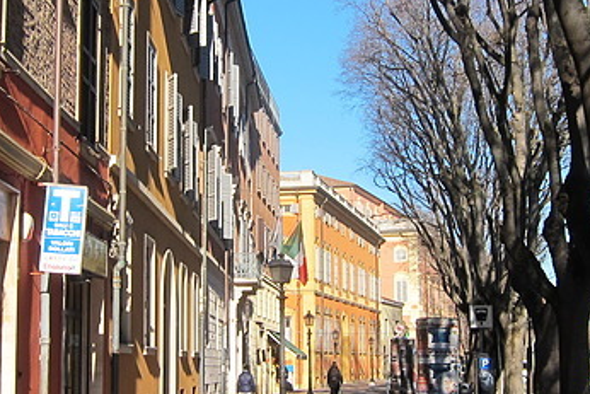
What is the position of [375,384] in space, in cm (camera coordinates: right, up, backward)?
(577, -1337, -7641)

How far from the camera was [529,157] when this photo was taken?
23.4 meters

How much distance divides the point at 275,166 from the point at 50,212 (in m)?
44.7

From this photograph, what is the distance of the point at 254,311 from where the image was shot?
45134mm

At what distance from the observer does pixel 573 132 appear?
12.9 meters

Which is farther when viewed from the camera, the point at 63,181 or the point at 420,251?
the point at 420,251

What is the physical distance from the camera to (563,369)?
1789 cm

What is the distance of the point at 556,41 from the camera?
13391mm

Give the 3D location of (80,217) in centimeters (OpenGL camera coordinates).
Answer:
(-222, -21, -1114)

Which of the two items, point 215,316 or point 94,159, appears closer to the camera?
point 94,159

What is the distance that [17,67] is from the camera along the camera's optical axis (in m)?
11.0

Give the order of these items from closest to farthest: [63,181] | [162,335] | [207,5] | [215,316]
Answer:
[63,181] → [162,335] → [207,5] → [215,316]

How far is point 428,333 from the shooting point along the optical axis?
1113 inches

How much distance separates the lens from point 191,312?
2623cm

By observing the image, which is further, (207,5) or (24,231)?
(207,5)

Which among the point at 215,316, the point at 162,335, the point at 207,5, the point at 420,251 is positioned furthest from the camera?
the point at 420,251

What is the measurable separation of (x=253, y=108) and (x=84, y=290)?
3145 cm

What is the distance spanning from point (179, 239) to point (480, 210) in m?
8.97

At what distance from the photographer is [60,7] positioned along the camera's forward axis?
41.5 ft

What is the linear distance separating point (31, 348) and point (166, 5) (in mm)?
12119

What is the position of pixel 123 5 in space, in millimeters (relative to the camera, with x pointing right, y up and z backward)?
(-2573, 2867, -16106)

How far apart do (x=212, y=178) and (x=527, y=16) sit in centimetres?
1230

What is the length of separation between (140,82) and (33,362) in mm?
7991
